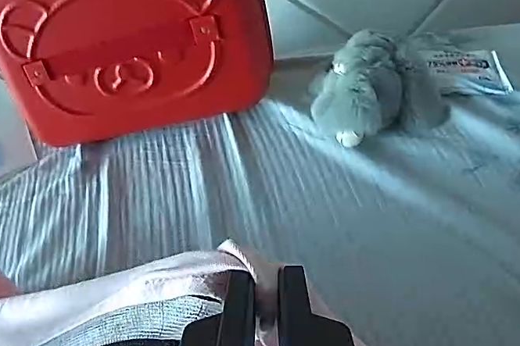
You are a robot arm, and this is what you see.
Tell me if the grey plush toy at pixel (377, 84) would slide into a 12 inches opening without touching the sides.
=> yes
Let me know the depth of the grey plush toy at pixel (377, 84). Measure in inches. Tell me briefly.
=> 18.4 inches.
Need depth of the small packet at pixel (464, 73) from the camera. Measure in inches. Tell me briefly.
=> The depth is 20.3 inches.
